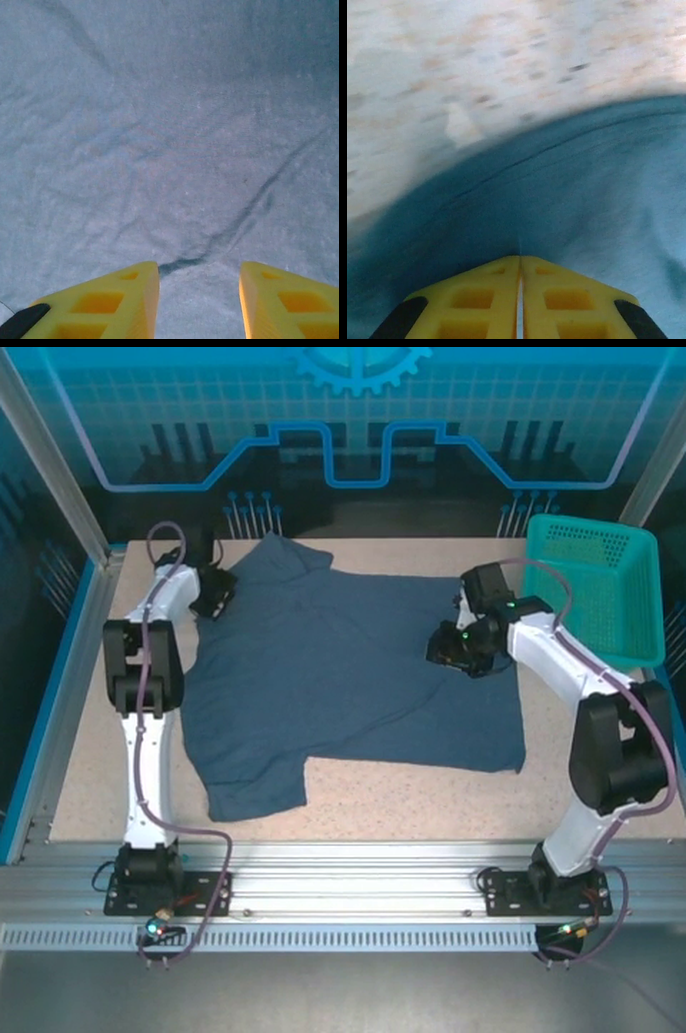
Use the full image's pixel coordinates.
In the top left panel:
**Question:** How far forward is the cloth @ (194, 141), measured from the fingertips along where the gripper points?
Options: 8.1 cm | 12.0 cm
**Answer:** 12.0 cm

